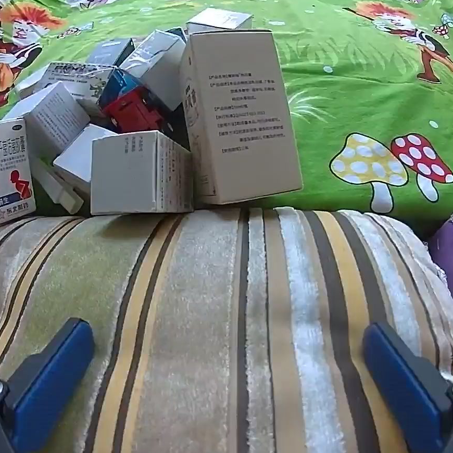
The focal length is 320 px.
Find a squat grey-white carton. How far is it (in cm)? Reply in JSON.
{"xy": [142, 173], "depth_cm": 15.1}
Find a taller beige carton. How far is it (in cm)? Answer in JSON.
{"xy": [241, 115], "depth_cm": 16.2}
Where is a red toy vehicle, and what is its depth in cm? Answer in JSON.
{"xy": [137, 110], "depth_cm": 21.1}
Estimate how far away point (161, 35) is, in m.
0.19
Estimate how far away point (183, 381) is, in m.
0.09
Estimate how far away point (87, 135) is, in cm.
20.2
